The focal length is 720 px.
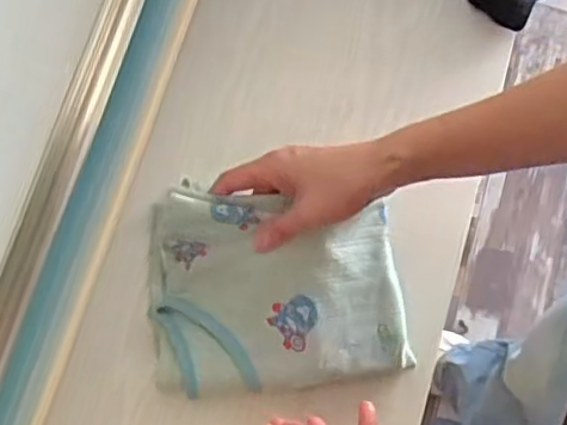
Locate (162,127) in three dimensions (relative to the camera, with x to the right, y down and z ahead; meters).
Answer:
(-0.108, -0.076, 0.642)

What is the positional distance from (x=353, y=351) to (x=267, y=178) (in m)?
0.160

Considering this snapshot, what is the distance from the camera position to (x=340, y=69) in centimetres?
65.9

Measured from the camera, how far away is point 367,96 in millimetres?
663

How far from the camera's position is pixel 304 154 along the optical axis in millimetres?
504

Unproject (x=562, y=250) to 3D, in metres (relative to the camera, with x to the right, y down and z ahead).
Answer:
(0.519, 0.070, 1.344)

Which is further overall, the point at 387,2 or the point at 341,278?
the point at 387,2

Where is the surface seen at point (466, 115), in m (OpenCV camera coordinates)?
(0.116, -0.062, 0.460)

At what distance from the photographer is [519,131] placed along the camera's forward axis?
0.446m

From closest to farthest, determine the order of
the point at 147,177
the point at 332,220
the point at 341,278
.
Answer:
the point at 332,220 → the point at 341,278 → the point at 147,177

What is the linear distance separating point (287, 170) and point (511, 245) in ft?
3.065

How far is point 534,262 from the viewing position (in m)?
1.333

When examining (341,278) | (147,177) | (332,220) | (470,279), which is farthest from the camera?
(470,279)

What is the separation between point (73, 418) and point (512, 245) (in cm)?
96.1

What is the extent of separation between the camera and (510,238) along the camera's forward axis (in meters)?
1.332

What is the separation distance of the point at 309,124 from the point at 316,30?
0.086 metres

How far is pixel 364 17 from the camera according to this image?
657mm

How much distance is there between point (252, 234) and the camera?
533 mm

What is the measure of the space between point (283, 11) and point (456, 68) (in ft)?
0.545

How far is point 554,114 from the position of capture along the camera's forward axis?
0.435 meters

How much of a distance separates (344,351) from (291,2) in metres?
0.317

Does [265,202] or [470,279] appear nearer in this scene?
[265,202]

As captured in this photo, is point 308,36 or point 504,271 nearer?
point 308,36
